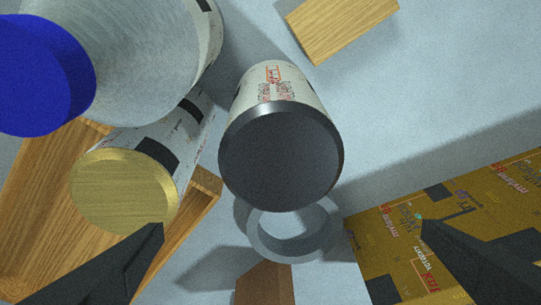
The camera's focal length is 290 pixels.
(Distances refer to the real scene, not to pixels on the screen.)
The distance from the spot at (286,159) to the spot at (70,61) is 3.8 inches.
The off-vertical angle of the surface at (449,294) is 89°.
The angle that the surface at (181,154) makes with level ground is 90°.
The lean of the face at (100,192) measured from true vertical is 90°.
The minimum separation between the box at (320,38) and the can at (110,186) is 3.4 inches.
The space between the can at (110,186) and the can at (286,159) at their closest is 0.8 inches.
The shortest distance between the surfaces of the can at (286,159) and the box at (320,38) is 0.4 inches.
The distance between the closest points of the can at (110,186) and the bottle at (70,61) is 0.3 inches.
